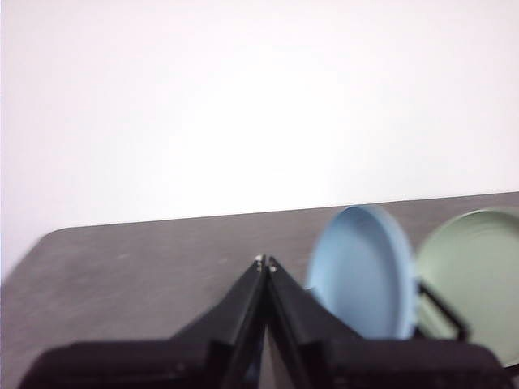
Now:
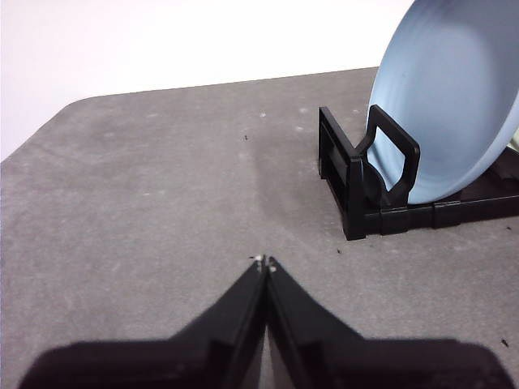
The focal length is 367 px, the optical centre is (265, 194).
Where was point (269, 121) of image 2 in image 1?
[227, 268]
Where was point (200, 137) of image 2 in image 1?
[166, 284]
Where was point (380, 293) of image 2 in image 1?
out of view
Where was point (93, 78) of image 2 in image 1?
[69, 211]
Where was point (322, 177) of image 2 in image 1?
hidden
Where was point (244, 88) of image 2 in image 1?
[207, 224]
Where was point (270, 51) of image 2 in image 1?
[230, 192]
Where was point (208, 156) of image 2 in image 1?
[172, 310]
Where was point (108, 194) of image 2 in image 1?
hidden
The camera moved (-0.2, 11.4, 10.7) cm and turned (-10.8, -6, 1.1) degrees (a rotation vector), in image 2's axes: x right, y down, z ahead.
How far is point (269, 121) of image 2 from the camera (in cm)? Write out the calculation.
In image 1: (227, 268)
Lens distortion: small
Corrected for the turn = (227, 268) rotated by (10.8, 6, -1.1) degrees = (267, 198)
Shift in y = 198 - 121 = 77 px
Pixels from centre = 198 - 194 = 4 px
Depth = (focal length * move down - pixels from centre * move ahead) / shift = (367 * 11.4 - 4 * 10.7) / 77 = (4183.8 - 42.8) / 77 = 4141 / 77 = 53.8 cm
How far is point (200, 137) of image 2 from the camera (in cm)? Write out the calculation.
In image 1: (166, 284)
Lens distortion: small
Corrected for the turn = (166, 284) rotated by (10.8, 6, -1.1) degrees = (209, 213)
Shift in y = 213 - 137 = 76 px
Pixels from centre = 213 - 194 = 19 px
Depth = (focal length * move down - pixels from centre * move ahead) / shift = (367 * 11.4 - 19 * 10.7) / 76 = (4183.8 - 203.3) / 76 = 3980.5 / 76 = 52.4 cm
